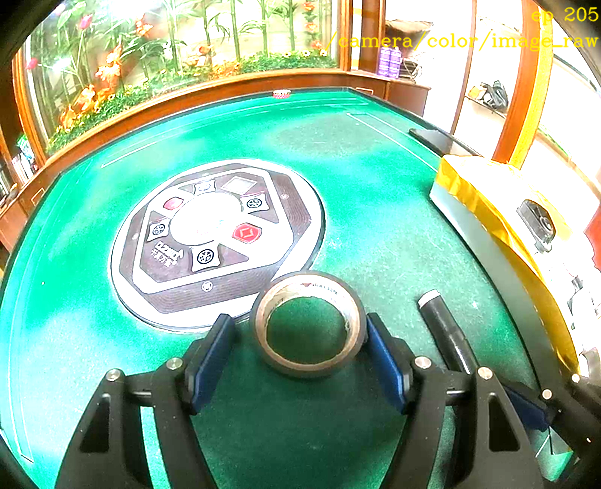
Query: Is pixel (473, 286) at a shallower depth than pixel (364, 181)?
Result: yes
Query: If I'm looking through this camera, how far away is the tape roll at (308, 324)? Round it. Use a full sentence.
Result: From where the picture was taken, the tape roll at (308, 324) is about 4 inches away.
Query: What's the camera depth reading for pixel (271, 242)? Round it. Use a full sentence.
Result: In this image, the depth of pixel (271, 242) is roughly 6 inches.
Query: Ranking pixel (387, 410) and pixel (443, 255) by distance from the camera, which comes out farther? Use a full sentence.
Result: In this photo, of pixel (387, 410) and pixel (443, 255), the more distant one is pixel (443, 255).
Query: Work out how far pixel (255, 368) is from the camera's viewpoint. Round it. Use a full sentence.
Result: The distance from the camera to pixel (255, 368) is 4 inches.
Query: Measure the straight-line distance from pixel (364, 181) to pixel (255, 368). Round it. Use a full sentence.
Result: As the crow flies, pixel (364, 181) to pixel (255, 368) is 7 inches.
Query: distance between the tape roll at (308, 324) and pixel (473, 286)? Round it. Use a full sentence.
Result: The actual distance between the tape roll at (308, 324) and pixel (473, 286) is close to 4 inches.
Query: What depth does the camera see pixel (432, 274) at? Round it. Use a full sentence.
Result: The distance between the camera and pixel (432, 274) comes out to 5 inches.
